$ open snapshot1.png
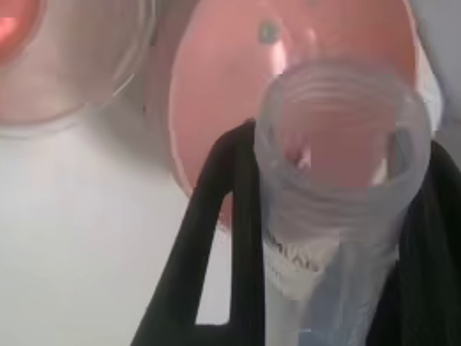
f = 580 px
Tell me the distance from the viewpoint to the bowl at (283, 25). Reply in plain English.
That's 12.5 inches.
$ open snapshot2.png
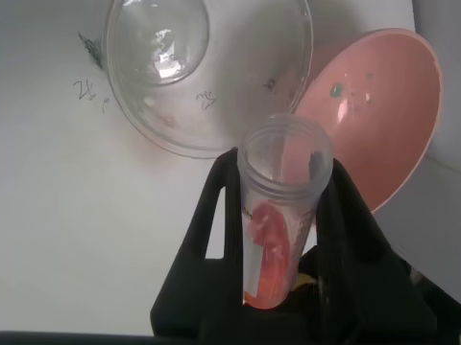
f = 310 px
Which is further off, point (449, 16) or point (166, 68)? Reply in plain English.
It's point (449, 16).
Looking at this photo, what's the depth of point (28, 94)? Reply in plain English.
I'd estimate 7.3 inches.
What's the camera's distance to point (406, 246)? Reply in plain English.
Approximately 24.5 inches.
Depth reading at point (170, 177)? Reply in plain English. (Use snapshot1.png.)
Around 12.8 inches.
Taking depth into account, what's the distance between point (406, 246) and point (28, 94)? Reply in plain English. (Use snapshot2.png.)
I get 26.8 inches.
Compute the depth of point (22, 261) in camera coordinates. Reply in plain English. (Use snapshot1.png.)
That's 11.5 inches.
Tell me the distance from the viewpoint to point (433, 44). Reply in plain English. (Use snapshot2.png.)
The depth is 11.1 inches.
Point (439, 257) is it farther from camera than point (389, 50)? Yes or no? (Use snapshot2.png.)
Yes.
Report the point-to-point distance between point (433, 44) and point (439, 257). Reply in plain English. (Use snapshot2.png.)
~16.5 inches
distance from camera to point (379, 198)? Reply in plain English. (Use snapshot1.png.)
It's 4.0 inches away.
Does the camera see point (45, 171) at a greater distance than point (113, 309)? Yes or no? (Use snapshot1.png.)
No.
